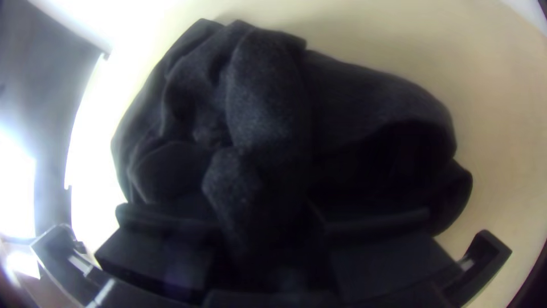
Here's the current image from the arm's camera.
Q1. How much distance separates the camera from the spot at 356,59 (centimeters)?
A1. 10.0 centimeters

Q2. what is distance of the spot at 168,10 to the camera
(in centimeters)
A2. 20.2 centimeters

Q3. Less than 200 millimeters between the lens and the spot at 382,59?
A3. yep

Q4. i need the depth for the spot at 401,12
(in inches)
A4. 3.8 inches

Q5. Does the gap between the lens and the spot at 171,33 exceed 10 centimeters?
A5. yep

